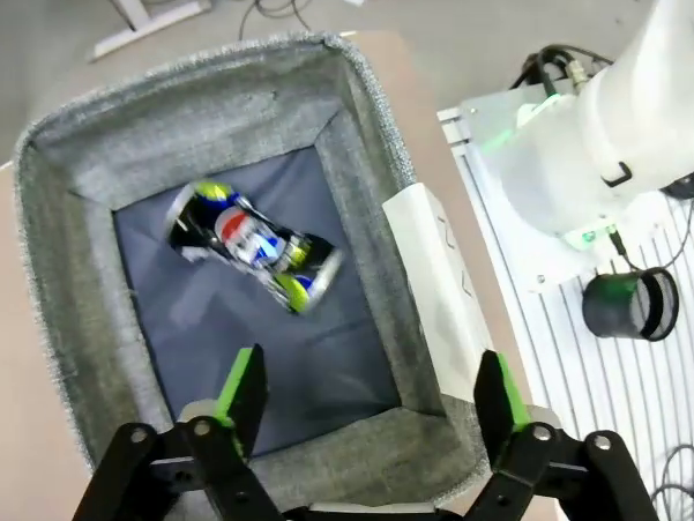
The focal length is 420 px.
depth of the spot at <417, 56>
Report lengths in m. 1.221 metres
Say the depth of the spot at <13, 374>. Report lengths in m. 0.275 metres
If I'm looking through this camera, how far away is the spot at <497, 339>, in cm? 30.0 centimetres
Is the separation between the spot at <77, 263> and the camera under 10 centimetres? nope
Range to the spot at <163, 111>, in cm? 24.3 centimetres
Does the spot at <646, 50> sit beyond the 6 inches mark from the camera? yep
